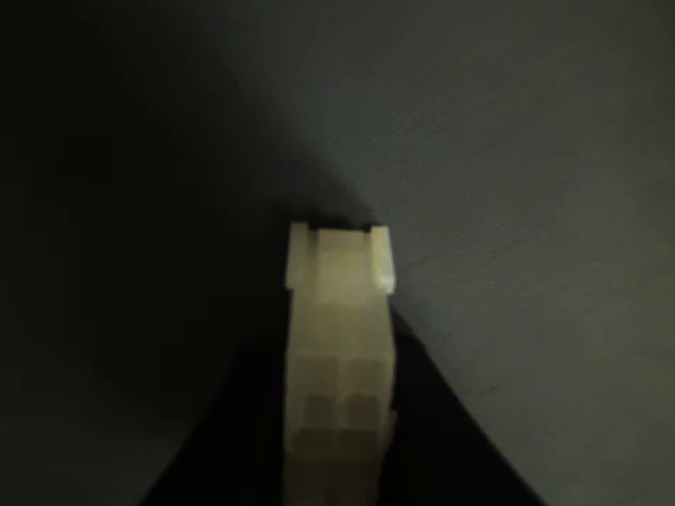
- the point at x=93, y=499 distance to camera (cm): 12.4
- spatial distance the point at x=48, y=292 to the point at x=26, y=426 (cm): 2.1
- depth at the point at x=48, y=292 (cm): 10.8
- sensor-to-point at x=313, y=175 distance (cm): 10.2
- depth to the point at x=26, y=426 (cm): 11.7
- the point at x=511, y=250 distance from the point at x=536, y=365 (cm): 1.8
